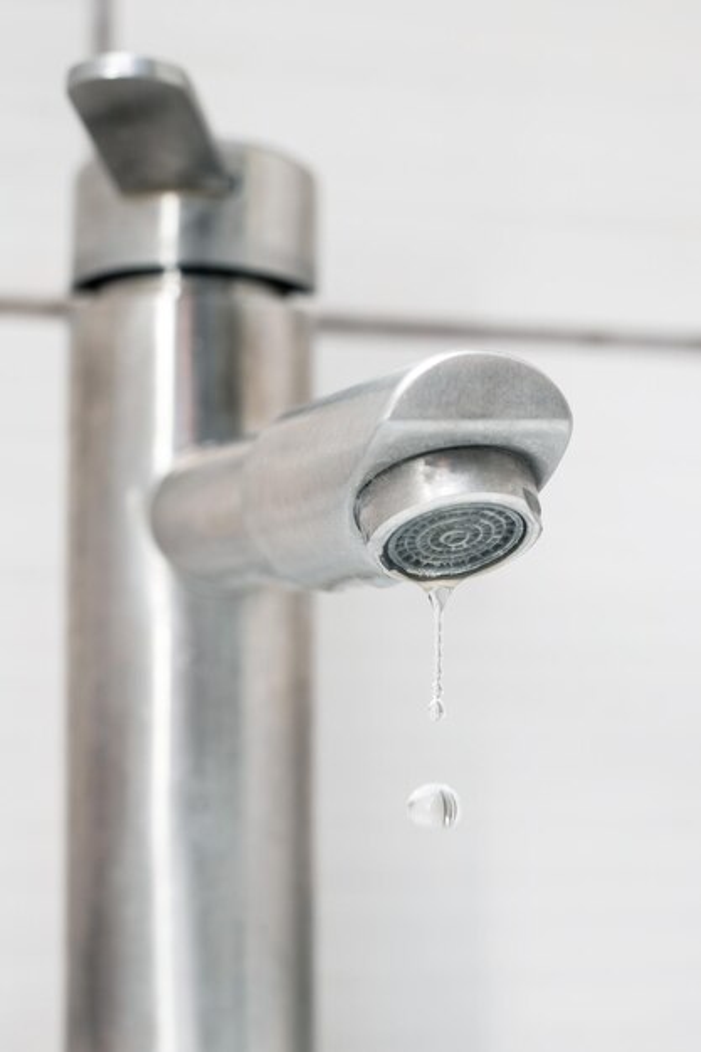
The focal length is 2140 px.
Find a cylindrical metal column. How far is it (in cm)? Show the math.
Position in the image: (182, 691)
Edges: (168, 274), (195, 1047)
Size in pixels = sqrt((195 - 168)^2 + (1047 - 274)^2) = 773 px
Physical size ≈ 14.6 cm
Distance from the camera = focal length * physical size / size in pixels = 2140 * 14.6 / 773 = 40.4 cm
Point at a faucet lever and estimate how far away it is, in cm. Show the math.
Position in the image: (147, 125)
Edges: (81, 63), (226, 192)
Size in pixels = sqrt((226 - 81)^2 + (192 - 63)^2) = 194 px
Physical size ≈ 3.4 cm
Distance from the camera = focal length * physical size / size in pixels = 2140 * 3.4 / 194 = 37.5 cm
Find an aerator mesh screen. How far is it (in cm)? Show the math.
Position in the image: (454, 541)
Edges: (384, 557), (525, 525)
Size in pixels = sqrt((525 - 384)^2 + (557 - 525)^2) = 145 px
Physical size ≈ 2.2 cm
Distance from the camera = focal length * physical size / size in pixels = 2140 * 2.2 / 145 = 32.5 cm
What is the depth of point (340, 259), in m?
0.502
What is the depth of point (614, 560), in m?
0.508
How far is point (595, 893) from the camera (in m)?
0.502
